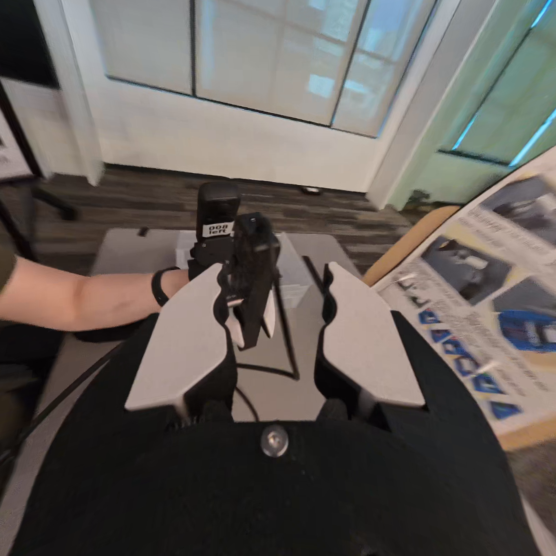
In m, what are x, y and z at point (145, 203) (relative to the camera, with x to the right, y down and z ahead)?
(-1.202, -0.675, 2.112)

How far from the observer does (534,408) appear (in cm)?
28.8

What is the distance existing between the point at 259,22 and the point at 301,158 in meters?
1.234

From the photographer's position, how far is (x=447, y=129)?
2.750m

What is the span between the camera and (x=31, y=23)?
824 millimetres

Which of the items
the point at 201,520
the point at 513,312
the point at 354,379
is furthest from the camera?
the point at 513,312

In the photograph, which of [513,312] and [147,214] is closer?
[513,312]

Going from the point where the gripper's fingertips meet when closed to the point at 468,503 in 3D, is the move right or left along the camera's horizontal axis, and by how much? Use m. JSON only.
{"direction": "right", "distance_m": 0.036}

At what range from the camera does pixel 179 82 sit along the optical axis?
2.165m

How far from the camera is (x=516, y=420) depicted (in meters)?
0.296

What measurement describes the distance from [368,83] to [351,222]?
152.3cm

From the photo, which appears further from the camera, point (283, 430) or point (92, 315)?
point (92, 315)

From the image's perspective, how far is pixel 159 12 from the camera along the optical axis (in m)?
1.860

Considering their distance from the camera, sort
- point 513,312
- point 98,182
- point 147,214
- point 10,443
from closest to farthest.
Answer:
point 513,312 < point 10,443 < point 147,214 < point 98,182

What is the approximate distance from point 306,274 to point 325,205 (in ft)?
8.728

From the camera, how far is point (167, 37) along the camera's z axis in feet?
6.430

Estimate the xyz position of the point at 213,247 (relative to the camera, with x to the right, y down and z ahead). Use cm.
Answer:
(-8.3, -3.9, 30.2)

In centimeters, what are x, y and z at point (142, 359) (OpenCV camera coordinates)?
(-4.2, 2.5, 7.3)

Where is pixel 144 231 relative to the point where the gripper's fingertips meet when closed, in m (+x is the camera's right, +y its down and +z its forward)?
(-0.400, -0.132, 0.556)

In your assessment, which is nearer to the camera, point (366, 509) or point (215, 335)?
point (366, 509)

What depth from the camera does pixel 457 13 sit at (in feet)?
7.492

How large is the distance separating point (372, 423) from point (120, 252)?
72.0 centimetres

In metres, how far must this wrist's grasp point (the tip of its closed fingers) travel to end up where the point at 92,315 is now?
0.412

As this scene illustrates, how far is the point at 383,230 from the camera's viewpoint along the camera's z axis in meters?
2.808

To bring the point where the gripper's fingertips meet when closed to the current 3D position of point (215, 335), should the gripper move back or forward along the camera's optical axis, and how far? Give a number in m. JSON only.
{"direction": "back", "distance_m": 0.064}

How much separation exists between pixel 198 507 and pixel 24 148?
99.3 centimetres

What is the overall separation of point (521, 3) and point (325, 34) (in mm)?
1751
